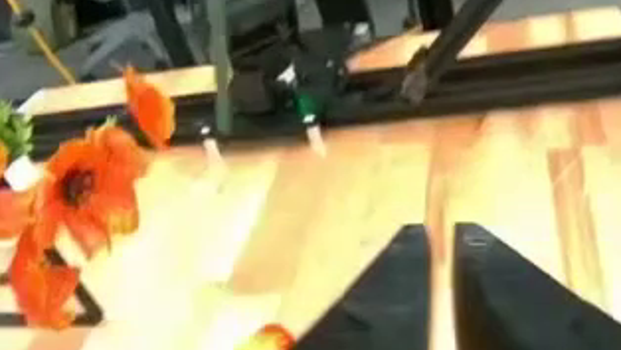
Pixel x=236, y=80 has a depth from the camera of 24.0 inches.
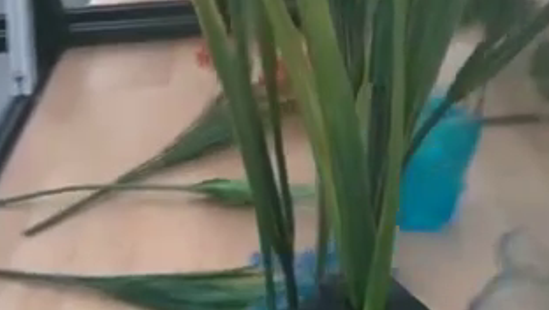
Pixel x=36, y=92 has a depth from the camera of 24.5 inches.
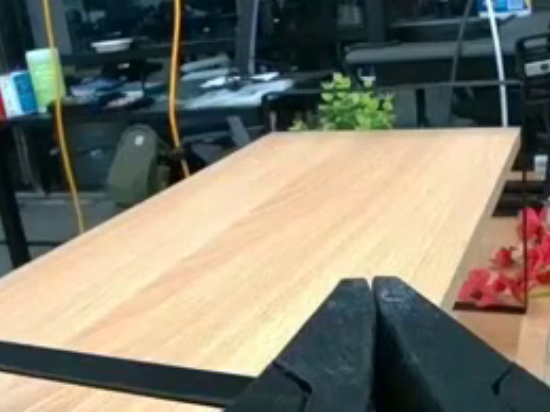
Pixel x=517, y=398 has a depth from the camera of 2.6 inches.
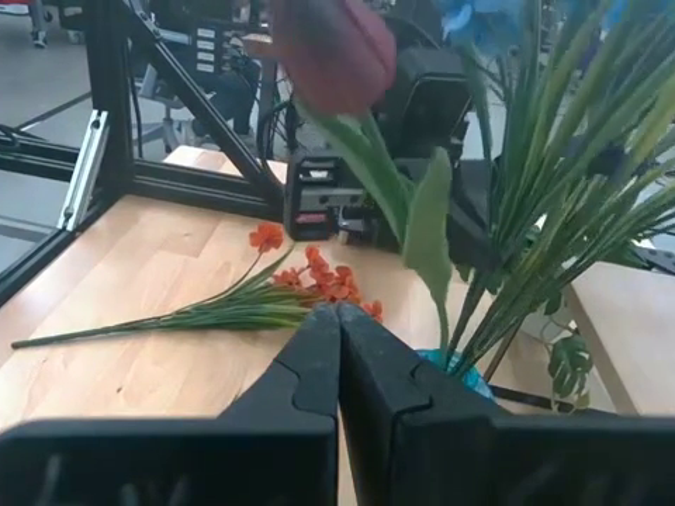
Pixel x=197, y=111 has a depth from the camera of 20.6 inches.
